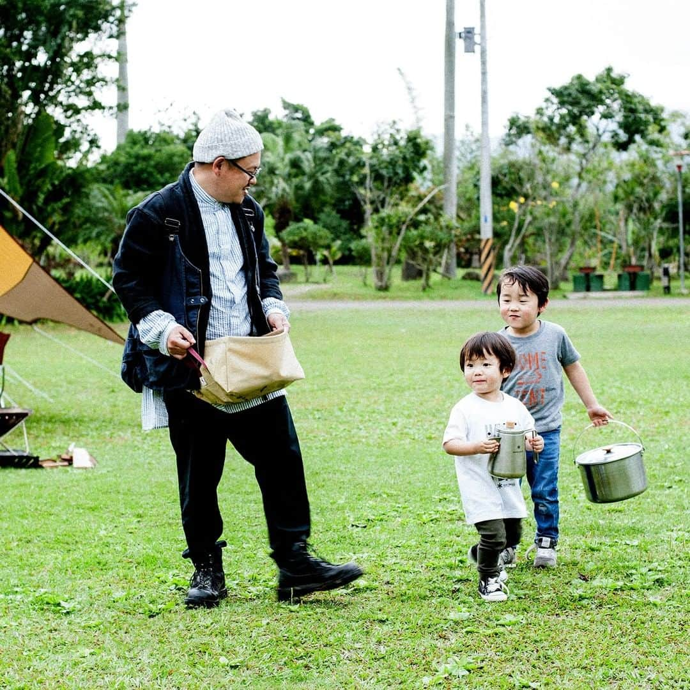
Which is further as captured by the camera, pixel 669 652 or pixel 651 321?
pixel 651 321

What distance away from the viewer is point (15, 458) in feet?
23.8

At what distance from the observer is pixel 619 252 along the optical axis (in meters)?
31.9

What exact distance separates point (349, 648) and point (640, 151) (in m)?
27.4

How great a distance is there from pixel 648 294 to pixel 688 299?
72.3 inches

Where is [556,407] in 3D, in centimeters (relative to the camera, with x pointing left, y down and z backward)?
(-86, 26, -426)

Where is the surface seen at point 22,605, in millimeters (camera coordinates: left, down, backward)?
(1199, 971, -3908)

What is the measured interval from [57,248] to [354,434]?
1568 cm

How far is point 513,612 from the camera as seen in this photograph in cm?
364

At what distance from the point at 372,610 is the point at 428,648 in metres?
0.45

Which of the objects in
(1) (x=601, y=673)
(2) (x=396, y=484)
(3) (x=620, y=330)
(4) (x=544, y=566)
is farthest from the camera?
(3) (x=620, y=330)

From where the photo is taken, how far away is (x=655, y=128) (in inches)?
1165

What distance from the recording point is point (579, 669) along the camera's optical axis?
311 cm

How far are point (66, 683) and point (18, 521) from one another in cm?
254

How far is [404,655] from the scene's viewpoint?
3262mm

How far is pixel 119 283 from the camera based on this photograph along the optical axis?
3.70 meters

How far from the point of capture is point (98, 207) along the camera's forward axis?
22750mm

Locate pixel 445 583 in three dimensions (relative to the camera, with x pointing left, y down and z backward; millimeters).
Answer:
(-388, 921, -4055)

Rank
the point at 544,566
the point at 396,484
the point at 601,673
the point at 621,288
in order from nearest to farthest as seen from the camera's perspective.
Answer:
the point at 601,673 < the point at 544,566 < the point at 396,484 < the point at 621,288

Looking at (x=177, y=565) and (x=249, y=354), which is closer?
(x=249, y=354)

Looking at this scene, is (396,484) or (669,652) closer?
(669,652)

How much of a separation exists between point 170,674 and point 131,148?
27.8 meters

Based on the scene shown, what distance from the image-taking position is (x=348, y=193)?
34.1 m
